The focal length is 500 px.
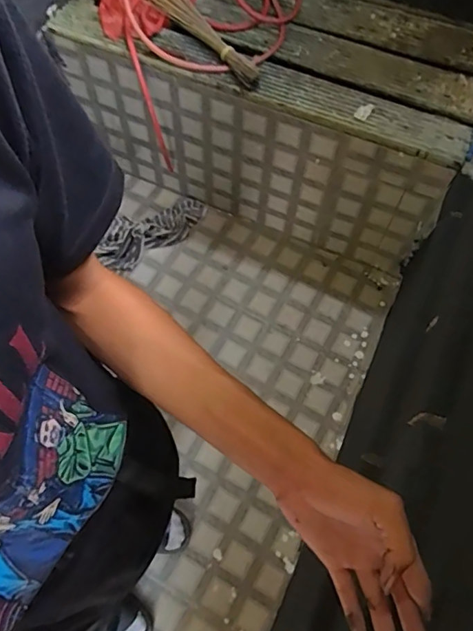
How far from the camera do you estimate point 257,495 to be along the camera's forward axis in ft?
4.636

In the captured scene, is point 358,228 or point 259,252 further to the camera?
point 259,252

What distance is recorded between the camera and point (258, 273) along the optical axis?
1.708 metres

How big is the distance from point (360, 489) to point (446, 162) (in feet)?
3.590

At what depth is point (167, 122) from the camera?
1513 mm

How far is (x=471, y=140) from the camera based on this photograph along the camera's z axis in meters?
1.269

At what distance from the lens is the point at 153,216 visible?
1722mm

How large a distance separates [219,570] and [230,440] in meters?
1.104

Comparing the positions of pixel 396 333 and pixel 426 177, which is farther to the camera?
pixel 426 177

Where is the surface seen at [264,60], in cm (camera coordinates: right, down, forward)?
(7.4, -68.0, 134.6)

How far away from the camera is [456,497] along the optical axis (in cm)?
51.7

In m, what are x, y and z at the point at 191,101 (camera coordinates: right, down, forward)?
(-0.124, -0.594, 1.394)

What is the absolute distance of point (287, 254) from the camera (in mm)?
1743

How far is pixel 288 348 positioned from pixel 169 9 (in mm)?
1039

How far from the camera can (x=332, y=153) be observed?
4.437ft

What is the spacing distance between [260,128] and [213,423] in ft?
3.771

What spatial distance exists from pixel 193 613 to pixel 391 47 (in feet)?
5.261

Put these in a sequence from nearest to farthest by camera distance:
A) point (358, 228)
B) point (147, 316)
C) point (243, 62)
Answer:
point (147, 316) < point (243, 62) < point (358, 228)

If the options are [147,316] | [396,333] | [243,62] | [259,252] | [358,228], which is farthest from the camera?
[259,252]

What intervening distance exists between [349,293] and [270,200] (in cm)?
40.1

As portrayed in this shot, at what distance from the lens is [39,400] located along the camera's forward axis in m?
0.301

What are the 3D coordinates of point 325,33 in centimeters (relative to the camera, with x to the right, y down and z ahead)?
(24.5, -78.0, 139.6)

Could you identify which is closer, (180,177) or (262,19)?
(262,19)
